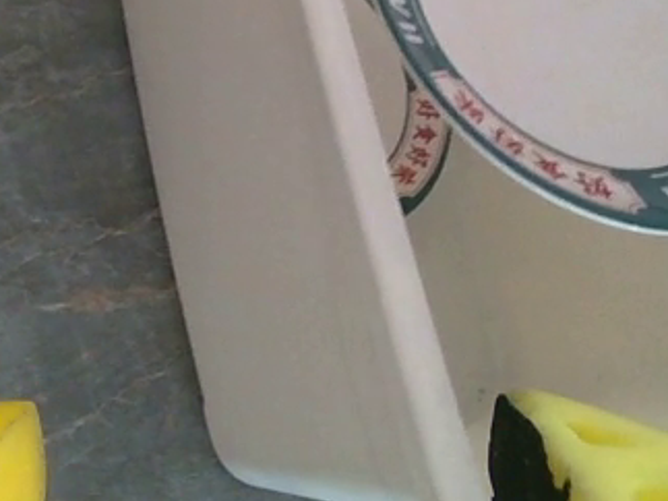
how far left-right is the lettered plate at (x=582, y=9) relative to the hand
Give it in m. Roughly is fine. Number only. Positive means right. +0.12
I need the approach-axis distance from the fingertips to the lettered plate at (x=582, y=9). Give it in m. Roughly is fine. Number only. 0.22
